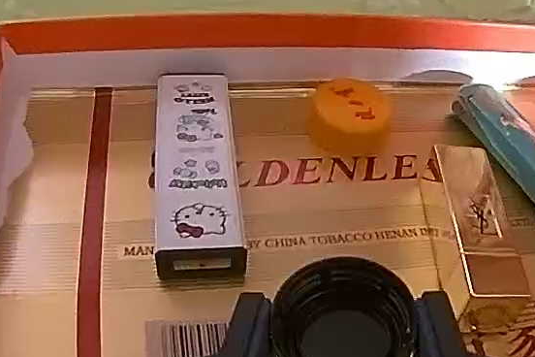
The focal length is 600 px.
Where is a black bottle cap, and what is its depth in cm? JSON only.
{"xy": [343, 340], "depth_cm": 12.2}
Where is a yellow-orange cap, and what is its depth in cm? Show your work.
Position in the image: (350, 113)
Endpoints: (305, 119), (392, 119)
Apparent size = 392 - 305 = 87 px
Real size ≈ 2.9 cm
Distance from the camera = focal length × real size / apparent size = 600 × 2.9 / 87 = 20.0 cm
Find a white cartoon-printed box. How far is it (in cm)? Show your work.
Position in the image: (200, 181)
Endpoints: (153, 178), (236, 176)
Apparent size = √((236 - 153)² + (178 - 176)²) = 83 px
Real size ≈ 2.4 cm
Distance from the camera = focal length × real size / apparent size = 600 × 2.4 / 83 = 17.3 cm
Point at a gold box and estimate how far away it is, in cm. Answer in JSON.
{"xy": [484, 231], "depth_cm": 16.4}
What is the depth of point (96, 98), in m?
0.199
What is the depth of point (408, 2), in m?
0.284
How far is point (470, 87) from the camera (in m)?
0.226
